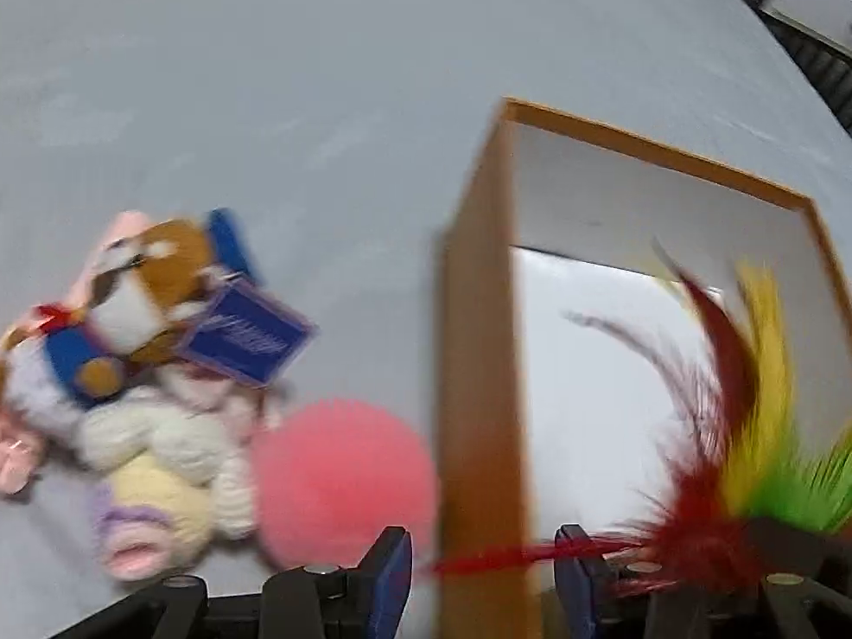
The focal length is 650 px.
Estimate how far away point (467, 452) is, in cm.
27.8
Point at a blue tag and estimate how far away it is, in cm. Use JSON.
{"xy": [248, 335], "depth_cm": 23.0}
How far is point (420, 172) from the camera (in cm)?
42.1
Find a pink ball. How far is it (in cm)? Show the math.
Position in the image: (344, 468)
Endpoints: (255, 492), (435, 472)
Size in pixels = sqrt((435 - 255)^2 + (492 - 472)^2) = 181 px
Real size: about 7.0 cm
Distance from the camera = focal length * real size / size in pixels = 650 * 7.0 / 181 = 25.1 cm
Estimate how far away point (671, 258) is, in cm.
40.3
